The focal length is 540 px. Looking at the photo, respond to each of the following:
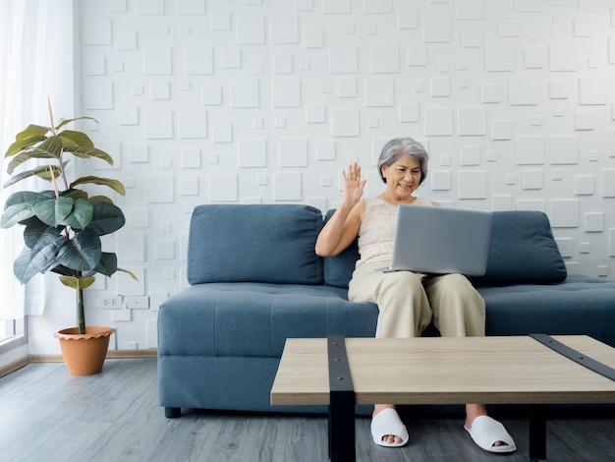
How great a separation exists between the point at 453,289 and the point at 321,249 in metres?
0.76

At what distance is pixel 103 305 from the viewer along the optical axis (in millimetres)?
3104

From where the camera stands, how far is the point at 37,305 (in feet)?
9.86

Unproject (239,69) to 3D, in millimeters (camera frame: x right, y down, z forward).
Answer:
(-389, -920, 3080)

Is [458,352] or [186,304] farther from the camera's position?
[186,304]

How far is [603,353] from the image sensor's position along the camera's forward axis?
139 cm

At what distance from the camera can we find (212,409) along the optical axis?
220cm

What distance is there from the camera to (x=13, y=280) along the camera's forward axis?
272cm

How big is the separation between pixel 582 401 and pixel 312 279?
1727 millimetres

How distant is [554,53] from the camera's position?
3055 mm

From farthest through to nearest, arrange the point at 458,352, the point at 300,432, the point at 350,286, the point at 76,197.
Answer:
1. the point at 76,197
2. the point at 350,286
3. the point at 300,432
4. the point at 458,352

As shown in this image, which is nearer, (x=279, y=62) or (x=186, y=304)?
(x=186, y=304)

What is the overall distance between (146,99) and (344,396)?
250cm

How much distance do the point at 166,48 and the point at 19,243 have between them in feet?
4.37

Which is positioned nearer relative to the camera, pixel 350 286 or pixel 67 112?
pixel 350 286

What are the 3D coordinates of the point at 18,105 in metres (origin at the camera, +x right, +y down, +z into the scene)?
(-1.47, -0.64, 2.75)

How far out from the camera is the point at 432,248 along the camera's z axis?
1980mm

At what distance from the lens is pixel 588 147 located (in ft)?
10.1

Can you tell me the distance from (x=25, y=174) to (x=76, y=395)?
1109 millimetres

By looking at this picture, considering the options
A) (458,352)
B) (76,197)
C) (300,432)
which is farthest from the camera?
(76,197)

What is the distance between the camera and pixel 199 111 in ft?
10.2

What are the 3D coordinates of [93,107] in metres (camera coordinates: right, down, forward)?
(-1.23, -0.71, 3.11)

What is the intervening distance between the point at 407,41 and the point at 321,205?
104 centimetres
